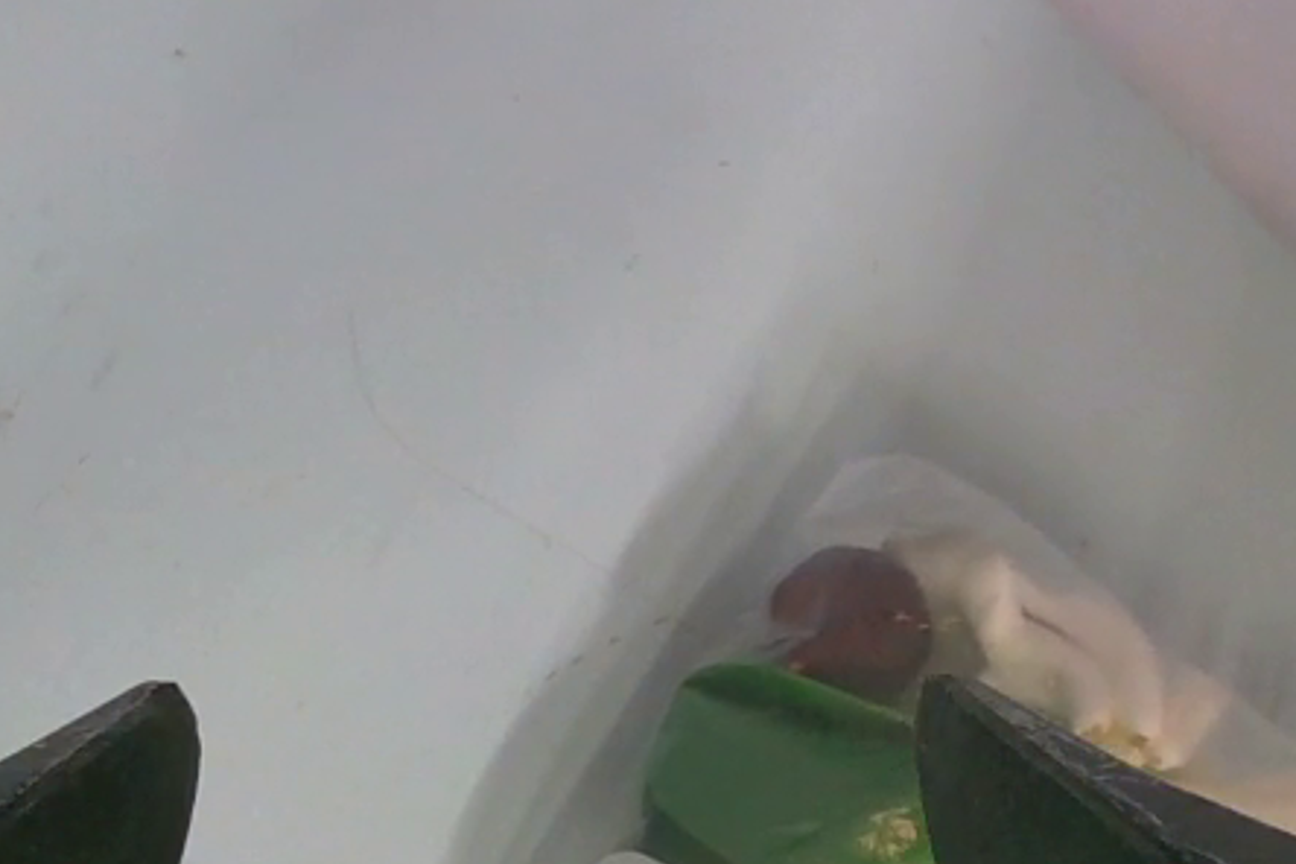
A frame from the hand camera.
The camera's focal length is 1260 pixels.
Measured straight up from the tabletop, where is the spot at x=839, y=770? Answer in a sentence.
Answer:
Its height is 6.4 cm.
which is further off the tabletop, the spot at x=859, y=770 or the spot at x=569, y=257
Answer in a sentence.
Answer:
It's the spot at x=859, y=770.
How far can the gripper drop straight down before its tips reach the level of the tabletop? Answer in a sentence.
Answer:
The tips are 20.5 cm up.
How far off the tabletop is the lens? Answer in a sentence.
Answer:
It's 33.8 cm up.
